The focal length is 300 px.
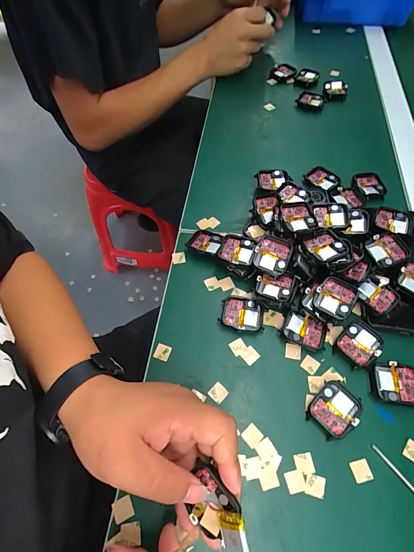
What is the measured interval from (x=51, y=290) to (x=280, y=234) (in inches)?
10.35

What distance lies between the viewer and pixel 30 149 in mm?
1637

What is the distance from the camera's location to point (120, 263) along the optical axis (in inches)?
43.87

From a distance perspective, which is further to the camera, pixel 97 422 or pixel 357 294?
pixel 357 294

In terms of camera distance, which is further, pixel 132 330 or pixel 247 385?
pixel 132 330

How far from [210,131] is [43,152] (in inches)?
56.93

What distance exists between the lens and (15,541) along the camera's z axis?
21.3cm

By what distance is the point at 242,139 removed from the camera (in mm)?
501

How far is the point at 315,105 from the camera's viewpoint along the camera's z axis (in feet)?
1.71

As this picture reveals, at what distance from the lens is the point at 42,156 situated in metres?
1.59

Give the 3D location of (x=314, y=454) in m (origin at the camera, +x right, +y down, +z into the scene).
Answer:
(0.095, 0.156, 0.266)

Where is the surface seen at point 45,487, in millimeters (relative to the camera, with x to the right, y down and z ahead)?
(-126, 165, 237)

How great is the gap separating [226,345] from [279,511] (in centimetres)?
14.4

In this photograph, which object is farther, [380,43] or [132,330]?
[380,43]

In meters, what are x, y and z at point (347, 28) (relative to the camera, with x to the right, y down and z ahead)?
(0.301, -0.530, 0.649)

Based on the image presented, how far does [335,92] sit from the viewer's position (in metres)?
0.54

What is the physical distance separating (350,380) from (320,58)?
1.936 feet

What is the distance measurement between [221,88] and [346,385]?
0.52 m

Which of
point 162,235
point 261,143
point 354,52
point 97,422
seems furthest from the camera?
point 162,235

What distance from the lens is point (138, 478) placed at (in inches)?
7.76

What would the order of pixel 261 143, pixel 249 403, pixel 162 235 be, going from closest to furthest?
pixel 249 403
pixel 261 143
pixel 162 235

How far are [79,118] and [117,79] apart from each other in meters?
0.10

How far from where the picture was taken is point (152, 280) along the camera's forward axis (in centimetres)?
116.9
